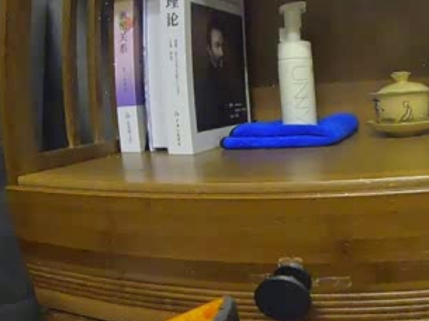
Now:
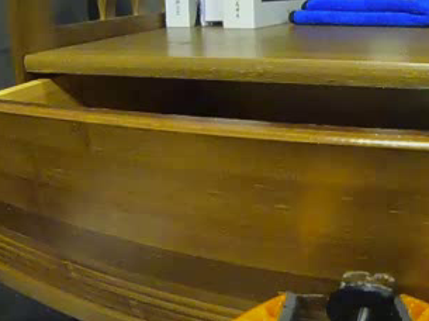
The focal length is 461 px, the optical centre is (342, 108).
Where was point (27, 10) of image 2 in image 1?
[16, 144]
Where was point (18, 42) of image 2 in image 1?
[11, 167]
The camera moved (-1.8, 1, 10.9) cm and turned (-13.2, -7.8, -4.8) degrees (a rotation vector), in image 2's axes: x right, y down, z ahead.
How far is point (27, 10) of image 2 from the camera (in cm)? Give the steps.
Same point in image 1: (16, 144)
Lens distortion: too large to triangulate
Depth ≈ 26.9 cm
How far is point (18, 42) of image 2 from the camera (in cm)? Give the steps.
Same point in image 1: (11, 167)
Lens distortion: too large to triangulate
Depth ≈ 27.0 cm
